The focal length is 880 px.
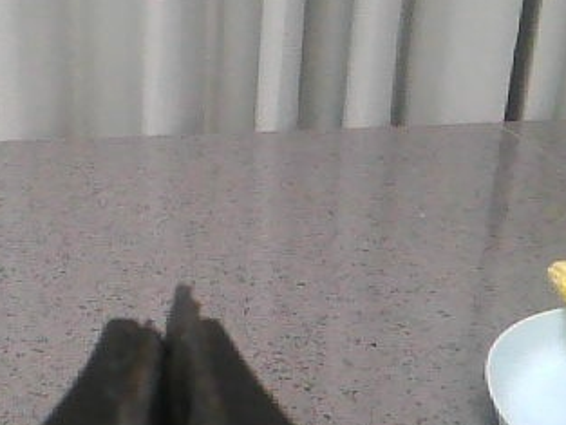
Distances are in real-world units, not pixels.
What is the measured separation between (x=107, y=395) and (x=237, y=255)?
1.541 feet

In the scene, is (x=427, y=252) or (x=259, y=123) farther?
(x=259, y=123)

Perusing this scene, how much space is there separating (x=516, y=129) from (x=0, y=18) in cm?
46.4

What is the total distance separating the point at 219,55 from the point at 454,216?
27.0 cm

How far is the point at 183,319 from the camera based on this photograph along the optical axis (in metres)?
0.120

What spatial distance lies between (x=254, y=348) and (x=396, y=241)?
0.167 metres

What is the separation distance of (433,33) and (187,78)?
9.27 inches

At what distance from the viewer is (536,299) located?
21.18 inches

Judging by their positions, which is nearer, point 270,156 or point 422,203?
point 422,203

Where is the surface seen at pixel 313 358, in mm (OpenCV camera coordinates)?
(15, 75, 463)

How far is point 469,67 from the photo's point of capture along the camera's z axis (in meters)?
0.853

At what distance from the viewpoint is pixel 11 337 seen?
46.0 centimetres

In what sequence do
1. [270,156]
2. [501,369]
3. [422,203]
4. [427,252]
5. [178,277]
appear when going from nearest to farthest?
[501,369]
[178,277]
[427,252]
[422,203]
[270,156]

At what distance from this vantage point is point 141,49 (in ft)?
2.484

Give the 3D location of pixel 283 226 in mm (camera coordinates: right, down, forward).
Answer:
(0, 10, 610)

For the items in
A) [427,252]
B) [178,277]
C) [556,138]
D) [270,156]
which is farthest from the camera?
[556,138]

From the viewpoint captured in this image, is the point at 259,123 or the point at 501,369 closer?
the point at 501,369

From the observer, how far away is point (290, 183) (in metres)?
0.685

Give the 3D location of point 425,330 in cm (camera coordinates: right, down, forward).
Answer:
(7.6, 6.3, 49.7)

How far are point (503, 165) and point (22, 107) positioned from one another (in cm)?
40.2

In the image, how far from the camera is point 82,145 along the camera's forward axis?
74.5 centimetres

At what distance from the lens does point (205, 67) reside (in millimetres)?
786

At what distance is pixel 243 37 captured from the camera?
782mm
